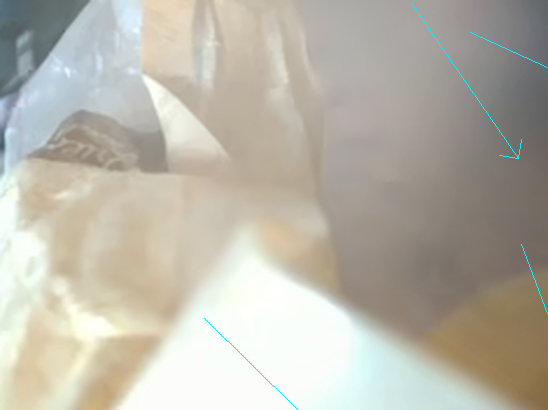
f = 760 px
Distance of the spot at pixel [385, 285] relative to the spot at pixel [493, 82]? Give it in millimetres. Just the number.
89
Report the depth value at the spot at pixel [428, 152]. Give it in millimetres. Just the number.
262
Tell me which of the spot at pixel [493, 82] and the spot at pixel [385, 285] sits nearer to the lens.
spot at pixel [493, 82]
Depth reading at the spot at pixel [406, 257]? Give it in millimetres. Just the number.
276
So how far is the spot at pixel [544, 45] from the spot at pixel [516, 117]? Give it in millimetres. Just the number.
21
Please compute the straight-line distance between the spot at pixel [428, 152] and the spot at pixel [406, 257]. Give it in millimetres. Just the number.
38
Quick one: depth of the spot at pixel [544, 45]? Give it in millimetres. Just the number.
213
